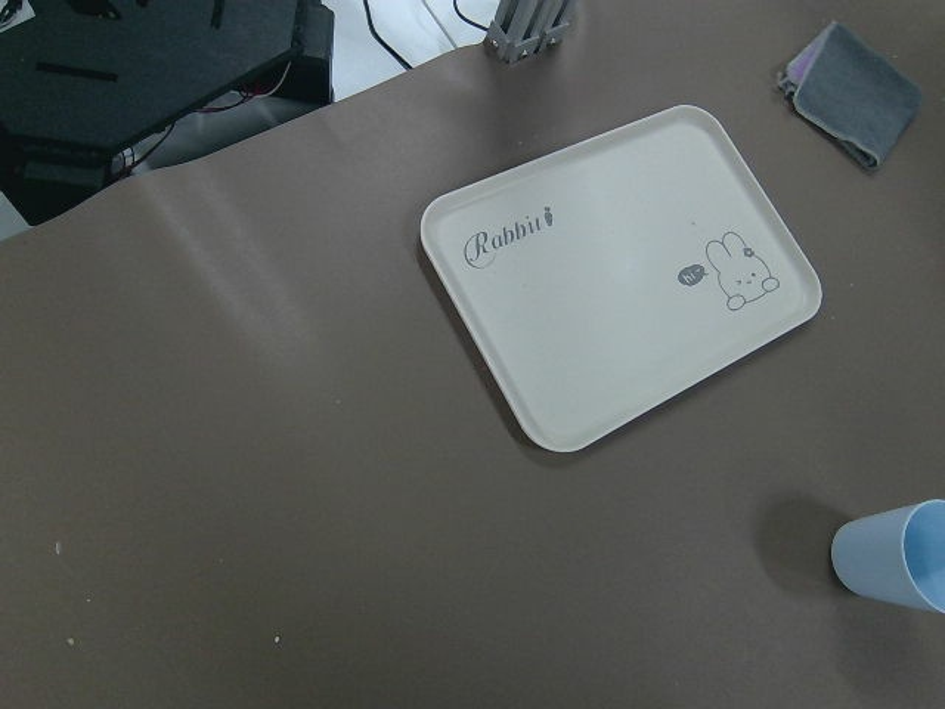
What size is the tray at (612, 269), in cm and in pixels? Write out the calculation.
Physical size ≈ 22.3 cm
Edge pixels: (558, 151), (688, 386)
Size in the image = √((688 − 558)² + (386 − 151)²) = 269 px
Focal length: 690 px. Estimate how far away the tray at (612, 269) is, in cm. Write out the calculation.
Depth = focal length × physical size / size in the image = 690 × 22.3 / 269 = 57.2 cm
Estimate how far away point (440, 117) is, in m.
0.565
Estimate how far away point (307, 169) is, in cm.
52.4
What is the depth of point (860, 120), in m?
0.666
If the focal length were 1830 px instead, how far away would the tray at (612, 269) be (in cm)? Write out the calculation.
Depth = focal length × physical size / size in the image = 1830 × 22.3 / 269 = 151.7 cm
